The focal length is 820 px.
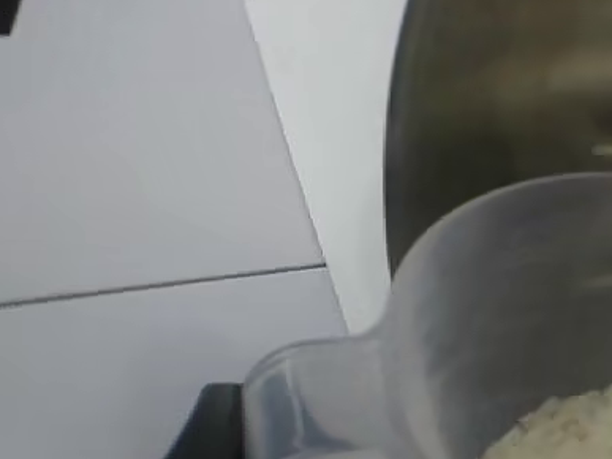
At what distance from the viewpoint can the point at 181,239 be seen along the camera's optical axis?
43.5 cm

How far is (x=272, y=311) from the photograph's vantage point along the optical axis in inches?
17.37

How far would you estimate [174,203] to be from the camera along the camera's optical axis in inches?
17.40

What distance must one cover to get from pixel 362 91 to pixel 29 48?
18.3 centimetres

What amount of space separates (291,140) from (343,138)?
50 millimetres

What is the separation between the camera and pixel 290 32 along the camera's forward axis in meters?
0.468

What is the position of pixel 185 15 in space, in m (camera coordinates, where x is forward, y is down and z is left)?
(0.492, -0.129, 0.072)

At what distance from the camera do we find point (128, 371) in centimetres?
39.3

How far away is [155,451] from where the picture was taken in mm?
384

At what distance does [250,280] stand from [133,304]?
2.70 inches

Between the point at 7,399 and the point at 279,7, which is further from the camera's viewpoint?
the point at 279,7

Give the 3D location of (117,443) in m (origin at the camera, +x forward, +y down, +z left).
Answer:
(0.378, 0.101, 0.088)

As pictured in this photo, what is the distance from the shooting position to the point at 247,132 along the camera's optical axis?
18.96 inches

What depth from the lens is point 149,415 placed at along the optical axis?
1.277 feet

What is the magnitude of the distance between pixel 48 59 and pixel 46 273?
0.124m

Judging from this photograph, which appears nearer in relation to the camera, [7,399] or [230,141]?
[7,399]

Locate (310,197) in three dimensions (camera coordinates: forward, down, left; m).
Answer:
(0.472, -0.019, -0.003)

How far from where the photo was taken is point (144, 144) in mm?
447

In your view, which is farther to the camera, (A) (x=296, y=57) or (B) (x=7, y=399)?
(A) (x=296, y=57)

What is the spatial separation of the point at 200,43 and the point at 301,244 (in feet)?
0.448

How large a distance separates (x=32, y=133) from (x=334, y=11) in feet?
0.560
